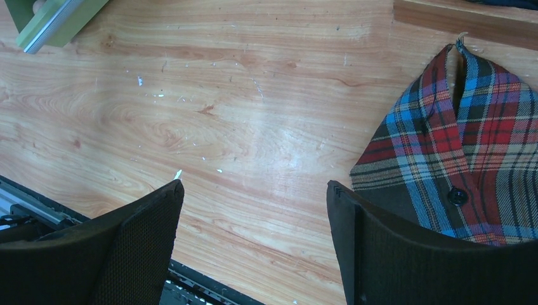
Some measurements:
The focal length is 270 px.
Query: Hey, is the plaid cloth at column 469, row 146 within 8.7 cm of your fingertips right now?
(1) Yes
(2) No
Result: (2) No
